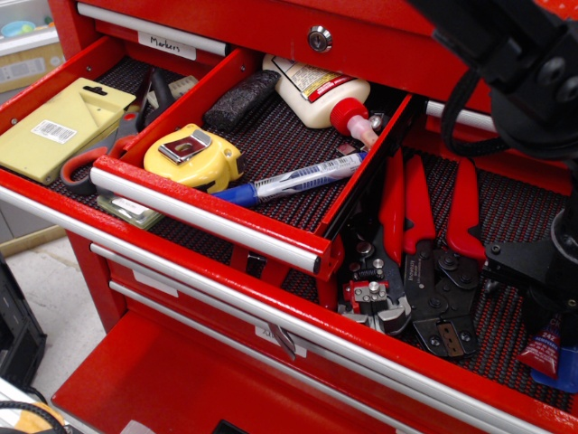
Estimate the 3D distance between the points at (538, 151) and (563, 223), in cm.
12.6
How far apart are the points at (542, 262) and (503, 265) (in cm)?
2.2
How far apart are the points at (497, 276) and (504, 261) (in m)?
0.020
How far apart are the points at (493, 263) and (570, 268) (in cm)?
5.3
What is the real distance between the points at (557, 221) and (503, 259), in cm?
5.0
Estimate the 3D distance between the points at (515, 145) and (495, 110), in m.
0.016
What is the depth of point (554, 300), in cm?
34.1
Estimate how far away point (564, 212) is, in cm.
28.5
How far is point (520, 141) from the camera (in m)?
0.187
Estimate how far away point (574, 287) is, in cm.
31.0
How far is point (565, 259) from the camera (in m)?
0.284
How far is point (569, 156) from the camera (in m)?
0.177
